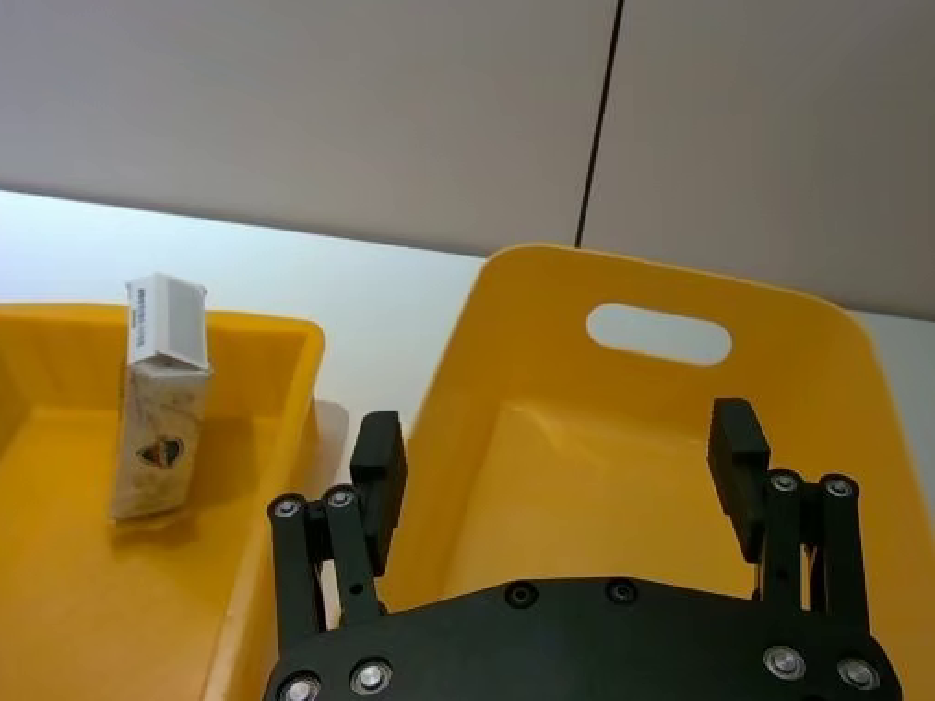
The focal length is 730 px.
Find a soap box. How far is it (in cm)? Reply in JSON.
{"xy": [166, 375], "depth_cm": 31.1}
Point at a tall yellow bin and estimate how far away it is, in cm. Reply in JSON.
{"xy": [556, 454], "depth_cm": 43.1}
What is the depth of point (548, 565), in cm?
37.7
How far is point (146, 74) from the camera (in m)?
0.50
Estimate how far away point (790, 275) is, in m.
0.57
